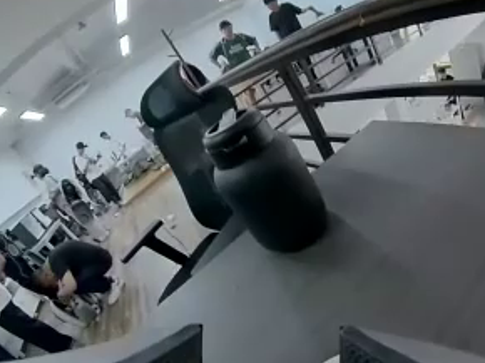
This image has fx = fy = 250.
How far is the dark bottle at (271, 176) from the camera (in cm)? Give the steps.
True size ≈ 12.3 cm
Edge pixels: (229, 204), (300, 157)
Size in the image = √((300 − 229)² + (204 − 157)²) = 85 px
Depth = focal length × true size / size in the image = 250 × 12.3 / 85 = 36.2 cm
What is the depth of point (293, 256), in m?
0.404
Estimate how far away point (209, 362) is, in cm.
33.2
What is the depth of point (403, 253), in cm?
30.5
